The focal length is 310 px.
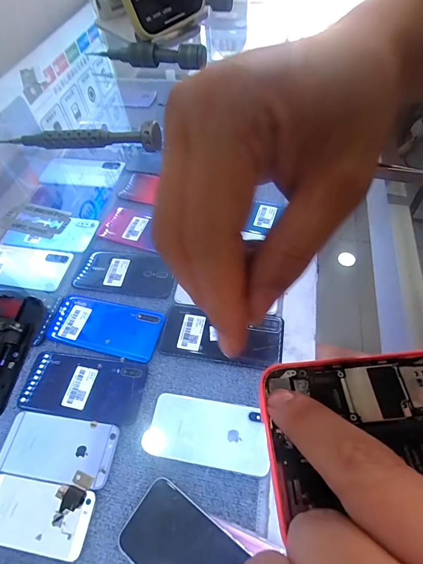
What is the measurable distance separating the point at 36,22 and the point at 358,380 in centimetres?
209.0

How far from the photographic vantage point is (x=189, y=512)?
1.029ft

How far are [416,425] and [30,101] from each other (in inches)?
84.05

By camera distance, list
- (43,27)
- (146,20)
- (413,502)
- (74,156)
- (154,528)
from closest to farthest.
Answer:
(413,502), (146,20), (154,528), (74,156), (43,27)

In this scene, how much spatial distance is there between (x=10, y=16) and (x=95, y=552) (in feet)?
6.943

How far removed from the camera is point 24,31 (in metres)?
1.531

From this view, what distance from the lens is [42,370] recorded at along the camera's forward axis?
0.415 metres

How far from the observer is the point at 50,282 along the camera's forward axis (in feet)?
1.601

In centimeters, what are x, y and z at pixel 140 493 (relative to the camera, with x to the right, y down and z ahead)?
(-7.8, 23.2, 33.8)

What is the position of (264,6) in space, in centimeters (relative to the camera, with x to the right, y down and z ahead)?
(10.8, -56.5, 63.2)

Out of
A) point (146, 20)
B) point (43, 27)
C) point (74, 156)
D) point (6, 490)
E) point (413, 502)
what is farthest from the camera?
point (43, 27)

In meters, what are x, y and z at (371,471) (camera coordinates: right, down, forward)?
(0.036, 0.042, 0.069)

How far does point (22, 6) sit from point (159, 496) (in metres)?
2.058

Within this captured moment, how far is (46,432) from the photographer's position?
0.372 meters

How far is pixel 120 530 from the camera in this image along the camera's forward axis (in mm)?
320

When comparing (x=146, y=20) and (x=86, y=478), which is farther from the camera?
(x=86, y=478)

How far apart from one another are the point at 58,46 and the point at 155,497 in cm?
205.2

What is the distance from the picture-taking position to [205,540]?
0.988ft

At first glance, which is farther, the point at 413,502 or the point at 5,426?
the point at 5,426

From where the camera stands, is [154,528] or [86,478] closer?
[154,528]

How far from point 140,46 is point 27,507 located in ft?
1.531

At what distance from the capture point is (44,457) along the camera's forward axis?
0.357 metres

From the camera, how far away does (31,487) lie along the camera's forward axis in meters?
0.340
